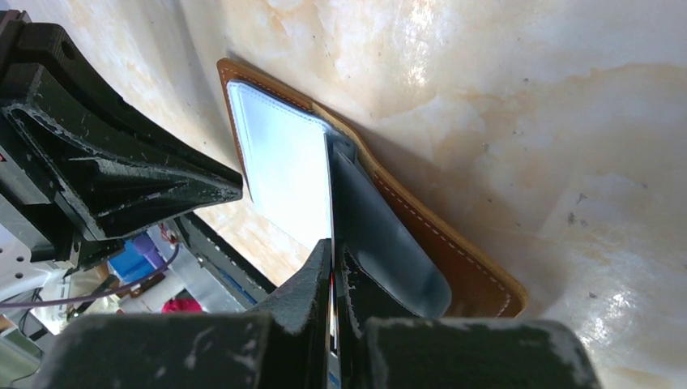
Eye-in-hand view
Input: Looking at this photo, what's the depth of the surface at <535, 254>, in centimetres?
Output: Roughly 10.6 cm.
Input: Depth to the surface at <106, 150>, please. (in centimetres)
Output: Roughly 15.4 cm.
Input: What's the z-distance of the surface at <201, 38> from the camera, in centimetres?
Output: Roughly 17.4 cm.
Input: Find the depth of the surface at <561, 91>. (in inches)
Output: Roughly 3.0 in.
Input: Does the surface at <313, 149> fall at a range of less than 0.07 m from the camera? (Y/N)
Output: N.
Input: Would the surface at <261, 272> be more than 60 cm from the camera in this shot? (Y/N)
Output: N.
